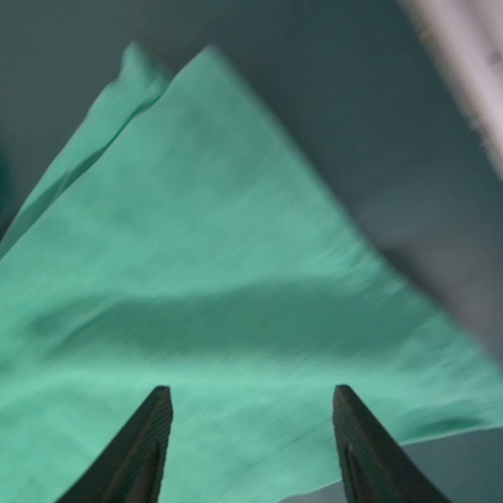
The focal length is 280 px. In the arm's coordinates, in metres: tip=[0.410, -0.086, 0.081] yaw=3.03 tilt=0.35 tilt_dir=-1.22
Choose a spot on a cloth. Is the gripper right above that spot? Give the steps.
Cloth: at (187, 268)
Going straight down, the gripper lands at: (259, 325)
Gap right in the image ≈ -0.042 m
Gap up in the image ≈ 0.030 m
Image right, in the arm's axes = (cos(yaw), sin(yaw)) = (cos(3.03), sin(3.03)) = (-0.994, 0.111)
Image up, in the arm's axes = (-sin(yaw), cos(yaw)) = (-0.111, -0.994)
Move = gap right × image right + gap up × image up = -0.042 × (-0.994, 0.111) + 0.030 × (-0.111, -0.994) = (0.038, -0.034) m
Target = tip + move = (0.410, -0.086) + (0.038, -0.034) = (0.448, -0.120) m
Length of the move = √(0.038² + (-0.034)²) = 0.051 m
Lined up (within 0.02 m)? 0.051 ≥ 0.02, so no
